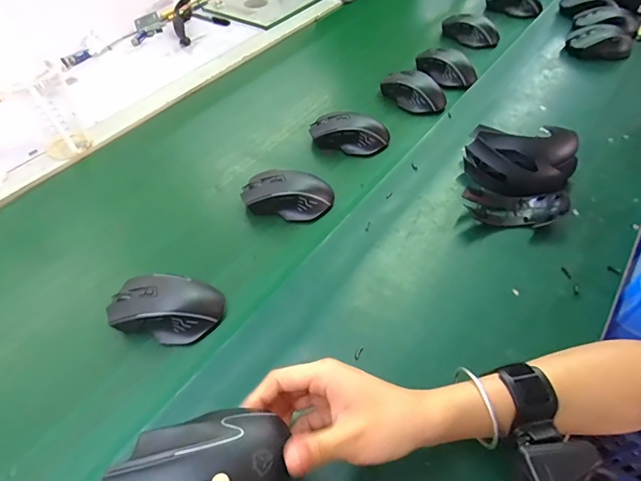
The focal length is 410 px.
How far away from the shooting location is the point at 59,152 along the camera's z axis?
2.018 ft

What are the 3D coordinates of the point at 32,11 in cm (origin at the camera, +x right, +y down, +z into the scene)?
(-51.9, -41.1, 73.4)

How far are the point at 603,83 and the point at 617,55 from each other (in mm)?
67

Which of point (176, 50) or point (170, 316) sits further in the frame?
point (176, 50)

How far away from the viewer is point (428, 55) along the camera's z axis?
2.366 ft

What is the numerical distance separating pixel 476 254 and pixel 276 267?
228 millimetres

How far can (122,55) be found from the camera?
2.754 feet

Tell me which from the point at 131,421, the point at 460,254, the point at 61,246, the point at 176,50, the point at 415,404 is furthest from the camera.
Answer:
the point at 176,50

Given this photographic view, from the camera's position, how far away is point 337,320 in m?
0.420

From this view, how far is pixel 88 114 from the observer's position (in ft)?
2.232

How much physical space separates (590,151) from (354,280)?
1.314 ft

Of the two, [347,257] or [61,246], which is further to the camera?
[61,246]

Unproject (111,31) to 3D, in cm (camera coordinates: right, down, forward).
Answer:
(-43.0, -43.0, 83.7)

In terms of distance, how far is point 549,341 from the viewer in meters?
0.403

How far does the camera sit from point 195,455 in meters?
0.240

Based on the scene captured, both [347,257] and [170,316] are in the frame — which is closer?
[170,316]

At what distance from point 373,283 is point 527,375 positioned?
0.178 m

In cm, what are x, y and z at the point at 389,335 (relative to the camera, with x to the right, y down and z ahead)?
(7.0, 9.6, 41.4)

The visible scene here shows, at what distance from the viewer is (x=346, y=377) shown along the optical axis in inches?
11.46

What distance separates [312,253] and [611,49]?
71.0 centimetres

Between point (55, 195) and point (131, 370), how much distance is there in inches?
16.51

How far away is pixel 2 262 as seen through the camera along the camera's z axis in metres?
0.669

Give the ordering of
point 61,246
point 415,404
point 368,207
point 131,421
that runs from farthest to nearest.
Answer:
point 61,246, point 368,207, point 131,421, point 415,404
